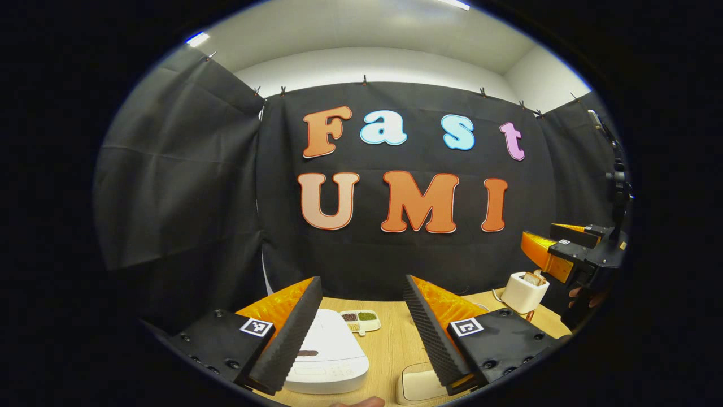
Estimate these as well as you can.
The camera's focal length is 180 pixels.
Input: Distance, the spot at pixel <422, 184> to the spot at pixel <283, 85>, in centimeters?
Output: 123.1
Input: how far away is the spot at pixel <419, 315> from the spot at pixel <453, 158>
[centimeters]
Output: 85.7
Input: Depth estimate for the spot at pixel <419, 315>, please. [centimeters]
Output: 9.2
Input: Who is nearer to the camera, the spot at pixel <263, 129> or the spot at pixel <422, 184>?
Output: spot at pixel <422, 184>
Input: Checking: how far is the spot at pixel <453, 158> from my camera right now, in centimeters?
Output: 76.7
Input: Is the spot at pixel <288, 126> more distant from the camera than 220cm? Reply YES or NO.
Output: NO
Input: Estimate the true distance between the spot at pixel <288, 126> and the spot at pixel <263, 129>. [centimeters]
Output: 18.2
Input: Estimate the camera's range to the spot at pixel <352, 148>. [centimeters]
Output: 86.9
